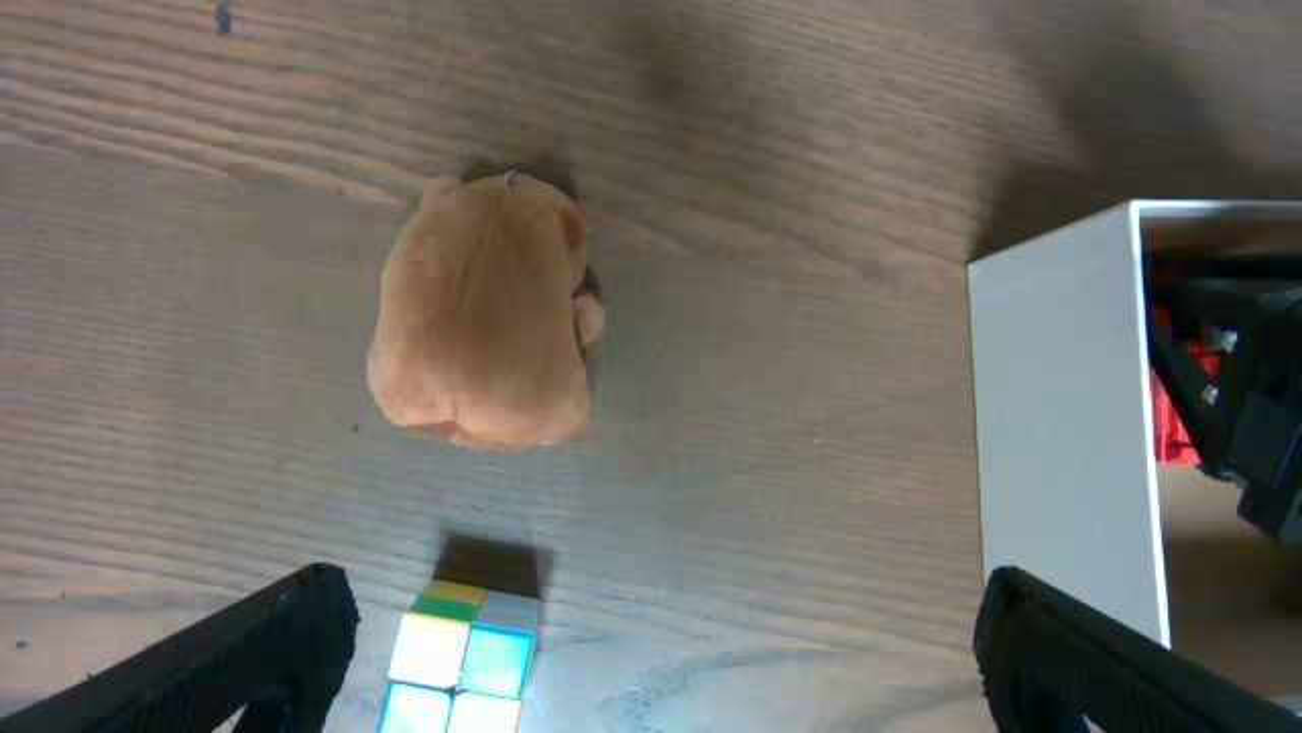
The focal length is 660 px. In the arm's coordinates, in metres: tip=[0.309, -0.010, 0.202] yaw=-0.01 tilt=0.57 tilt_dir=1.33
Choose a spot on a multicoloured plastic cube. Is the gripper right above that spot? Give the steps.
Multicoloured plastic cube: pixel (462, 650)
Going straight down, the gripper lands at: (587, 485)
Error right in the picture ≈ -0.047 m
Error up in the picture ≈ -0.058 m
Picture right, in the arm's axes = (cos(yaw), sin(yaw)) = (cos(-0.01), sin(-0.01)) = (1.000, -0.010)
Picture up, in the arm's axes = (-sin(yaw), cos(yaw)) = (0.010, 1.000)
Move = error right × picture right + error up × picture up = -0.047 × (1.000, -0.010) + (-0.058) × (0.010, 1.000) = (-0.048, -0.058) m
Goal = tip + move = (0.309, -0.010) + (-0.048, -0.058) = (0.261, -0.068) m
Length of the move = √((-0.048)² + (-0.058)²) = 0.075 m
Lined up (within 0.02 m)? 0.075 ≥ 0.02, so no
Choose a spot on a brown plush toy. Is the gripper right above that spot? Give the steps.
Brown plush toy: pixel (477, 373)
Going straight down, the gripper lands at: (587, 485)
Error right in the picture ≈ -0.041 m
Error up in the picture ≈ 0.045 m
Picture right, in the arm's axes = (cos(yaw), sin(yaw)) = (cos(-0.01), sin(-0.01)) = (1.000, -0.010)
Picture up, in the arm's axes = (-sin(yaw), cos(yaw)) = (0.010, 1.000)
Move = error right × picture right + error up × picture up = -0.041 × (1.000, -0.010) + 0.045 × (0.010, 1.000) = (-0.041, 0.045) m
Goal = tip + move = (0.309, -0.010) + (-0.041, 0.045) = (0.268, 0.035) m
Length of the move = √((-0.041)² + 0.045²) = 0.061 m
Lined up (within 0.02 m)? 0.061 ≥ 0.02, so no
